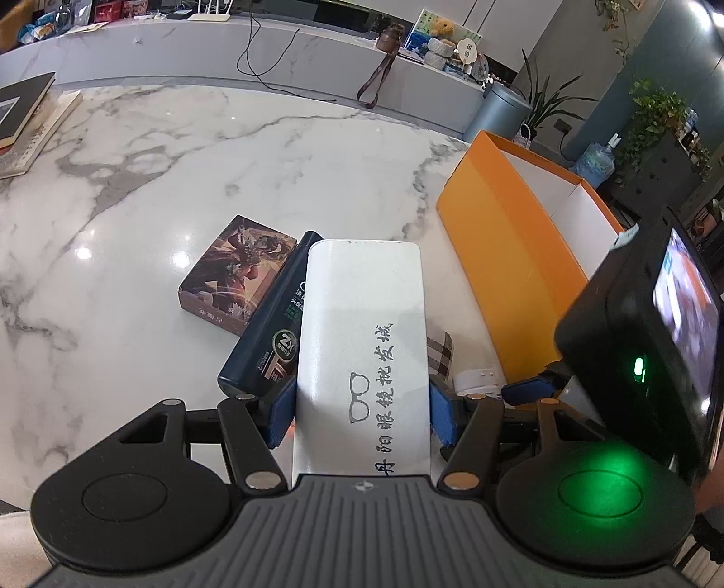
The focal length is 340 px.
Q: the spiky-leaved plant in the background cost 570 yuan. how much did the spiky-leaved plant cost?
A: 570 yuan
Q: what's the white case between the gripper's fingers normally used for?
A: holding a pair of glasses
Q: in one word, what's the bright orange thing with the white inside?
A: box
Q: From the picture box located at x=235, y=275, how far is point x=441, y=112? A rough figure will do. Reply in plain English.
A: ~177 cm
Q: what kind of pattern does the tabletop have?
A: it's white with grey marble-like veins.
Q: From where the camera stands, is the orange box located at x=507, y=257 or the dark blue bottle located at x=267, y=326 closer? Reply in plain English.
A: The dark blue bottle.
